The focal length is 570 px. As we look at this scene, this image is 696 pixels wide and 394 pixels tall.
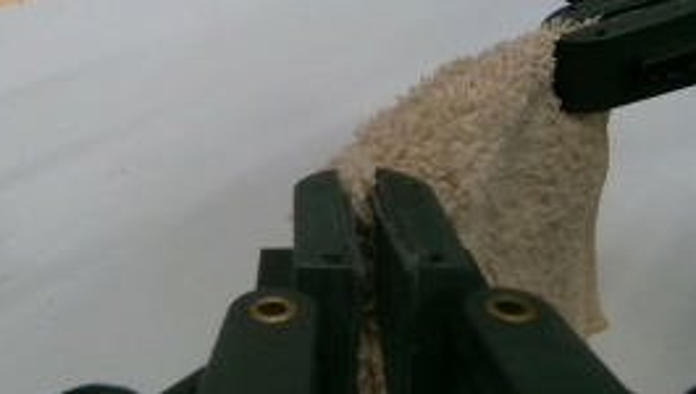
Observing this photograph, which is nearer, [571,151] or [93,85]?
[571,151]

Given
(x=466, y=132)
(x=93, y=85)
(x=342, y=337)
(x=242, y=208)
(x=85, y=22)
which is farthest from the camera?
(x=85, y=22)

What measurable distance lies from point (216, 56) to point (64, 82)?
9.6 centimetres

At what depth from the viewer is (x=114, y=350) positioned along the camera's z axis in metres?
0.220

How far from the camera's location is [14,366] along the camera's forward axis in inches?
8.15

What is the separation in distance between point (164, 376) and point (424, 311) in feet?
0.561

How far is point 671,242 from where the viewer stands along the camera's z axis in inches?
12.95

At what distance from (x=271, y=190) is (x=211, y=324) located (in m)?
0.084

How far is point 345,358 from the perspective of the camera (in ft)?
0.270

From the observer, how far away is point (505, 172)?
0.144m

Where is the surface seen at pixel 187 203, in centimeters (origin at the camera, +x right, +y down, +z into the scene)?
(-8.0, 0.3, 27.8)

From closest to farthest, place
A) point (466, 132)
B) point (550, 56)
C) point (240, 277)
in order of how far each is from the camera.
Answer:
point (466, 132) < point (550, 56) < point (240, 277)

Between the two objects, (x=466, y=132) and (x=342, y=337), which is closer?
(x=342, y=337)

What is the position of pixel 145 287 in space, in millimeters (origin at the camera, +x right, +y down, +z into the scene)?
(-88, 39, 242)

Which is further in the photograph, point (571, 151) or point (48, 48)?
point (48, 48)

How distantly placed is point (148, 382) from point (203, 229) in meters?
0.078

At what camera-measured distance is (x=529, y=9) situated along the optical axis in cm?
49.8

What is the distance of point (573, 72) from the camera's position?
156mm

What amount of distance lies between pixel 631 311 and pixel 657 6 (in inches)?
7.04

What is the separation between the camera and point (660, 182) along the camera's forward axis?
365 millimetres

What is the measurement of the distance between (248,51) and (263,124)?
73 millimetres

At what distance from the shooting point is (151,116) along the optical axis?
31.5 centimetres

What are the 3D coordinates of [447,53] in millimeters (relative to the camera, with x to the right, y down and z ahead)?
(72, -105, 422)
